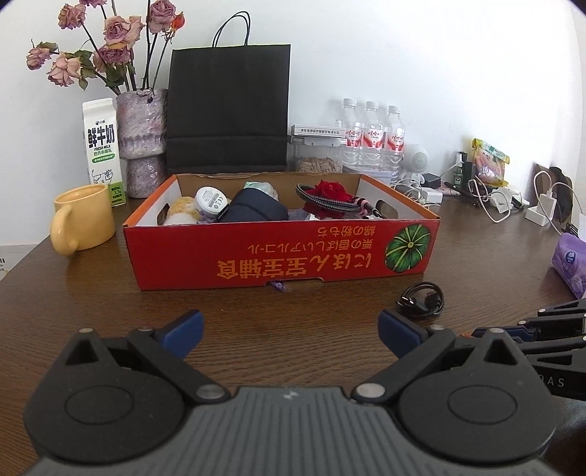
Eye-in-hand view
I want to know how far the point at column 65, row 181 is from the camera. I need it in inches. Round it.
22 inches
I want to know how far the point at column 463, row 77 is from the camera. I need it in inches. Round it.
24 inches
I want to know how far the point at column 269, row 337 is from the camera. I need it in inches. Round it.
8 inches
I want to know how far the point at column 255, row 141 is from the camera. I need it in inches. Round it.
21 inches
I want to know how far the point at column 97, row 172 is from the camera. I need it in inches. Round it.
17 inches
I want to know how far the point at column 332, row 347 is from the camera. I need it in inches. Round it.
8 inches
